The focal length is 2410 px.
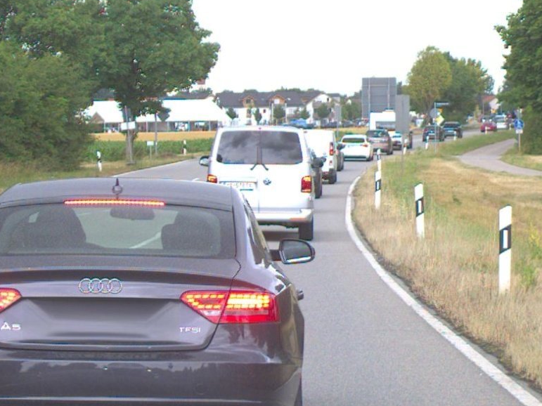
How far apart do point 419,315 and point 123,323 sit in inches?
520

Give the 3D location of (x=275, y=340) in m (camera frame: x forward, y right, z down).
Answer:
(10.31, 0.02, 0.58)

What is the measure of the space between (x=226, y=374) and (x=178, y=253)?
0.72 m

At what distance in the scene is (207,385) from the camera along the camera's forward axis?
33.3 feet

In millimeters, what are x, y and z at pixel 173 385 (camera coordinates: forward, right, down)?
(10149, -411, 766)

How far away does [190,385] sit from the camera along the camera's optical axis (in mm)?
10157

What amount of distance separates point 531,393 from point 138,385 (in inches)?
241

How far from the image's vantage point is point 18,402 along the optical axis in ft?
33.3

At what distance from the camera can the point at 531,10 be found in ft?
247

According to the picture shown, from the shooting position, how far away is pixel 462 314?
2351 cm

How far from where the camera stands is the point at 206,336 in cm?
1031

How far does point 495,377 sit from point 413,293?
9.95 meters

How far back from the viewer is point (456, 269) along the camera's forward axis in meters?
29.6

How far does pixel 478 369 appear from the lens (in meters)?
17.5

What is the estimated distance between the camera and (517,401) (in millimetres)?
15261

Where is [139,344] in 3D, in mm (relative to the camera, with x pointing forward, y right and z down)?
(10289, -562, 599)
